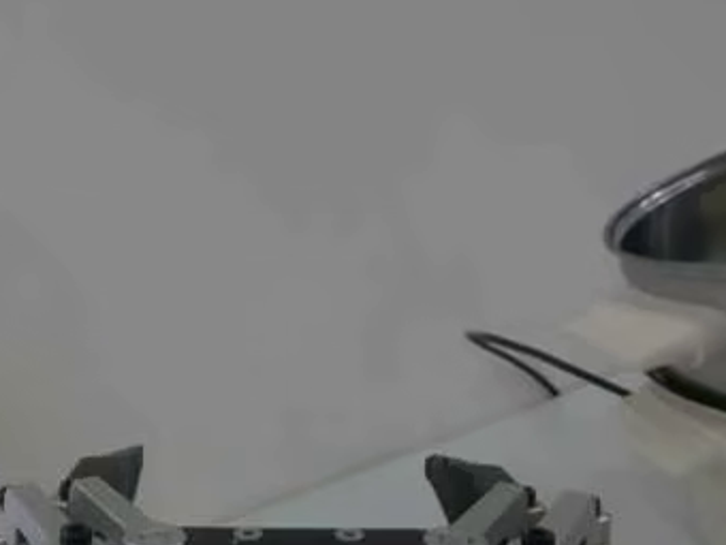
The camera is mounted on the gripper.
pixel (329, 518) range from camera: 62 cm.
farther item, pixel (669, 524) vs pixel (707, 30): Pixel (707, 30).
pixel (370, 343) vs pixel (26, 103) farther: Pixel (370, 343).
